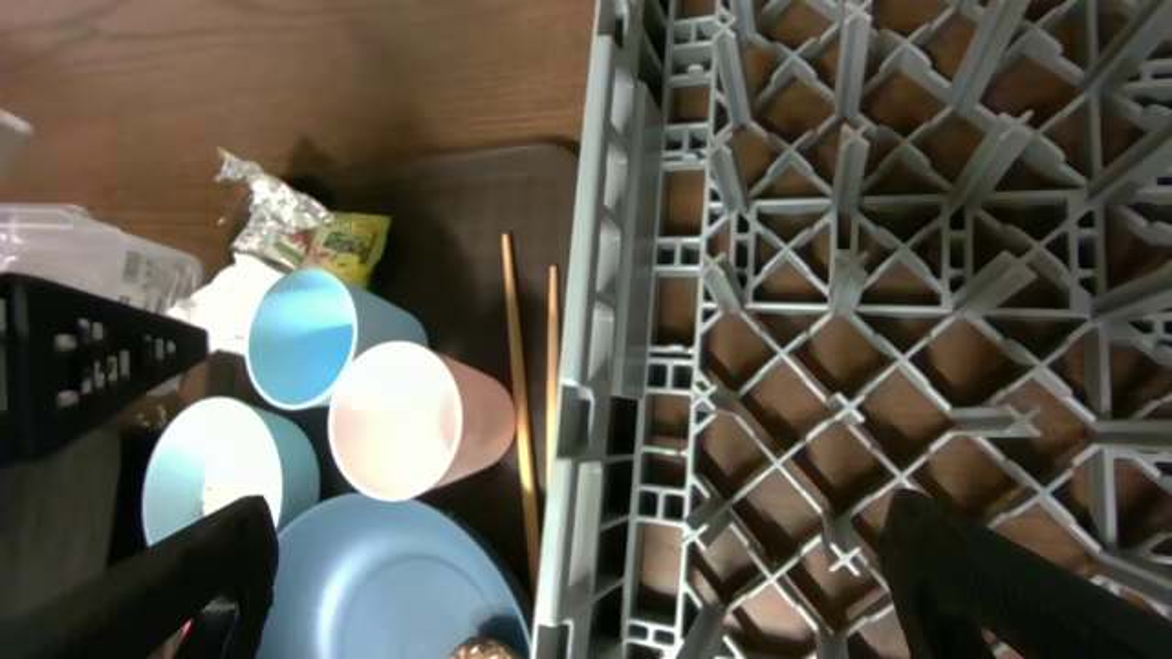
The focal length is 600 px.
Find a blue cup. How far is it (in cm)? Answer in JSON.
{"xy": [319, 319], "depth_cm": 35.3}
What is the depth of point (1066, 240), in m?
0.263
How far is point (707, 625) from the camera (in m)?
0.274
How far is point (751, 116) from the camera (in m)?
0.320
